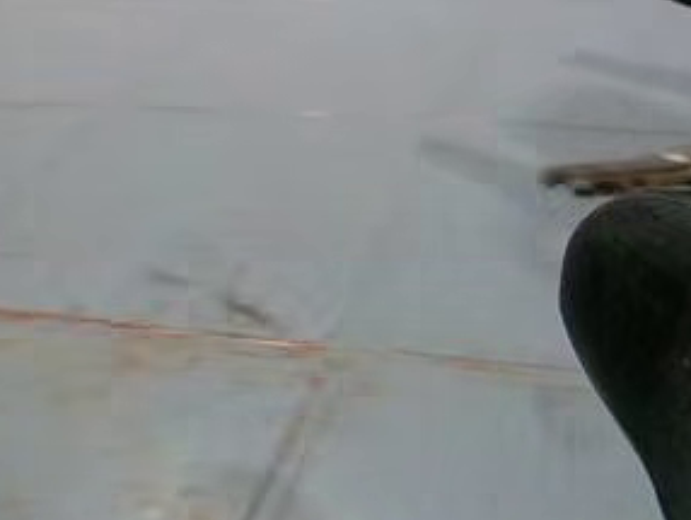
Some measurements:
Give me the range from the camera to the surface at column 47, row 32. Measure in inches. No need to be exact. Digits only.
15

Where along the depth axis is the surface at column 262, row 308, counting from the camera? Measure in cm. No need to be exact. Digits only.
23

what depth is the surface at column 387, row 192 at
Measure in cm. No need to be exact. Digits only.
27

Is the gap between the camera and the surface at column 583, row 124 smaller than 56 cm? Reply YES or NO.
YES

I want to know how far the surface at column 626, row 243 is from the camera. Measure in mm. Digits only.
99

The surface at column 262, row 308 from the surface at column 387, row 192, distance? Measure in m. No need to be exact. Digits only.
0.06

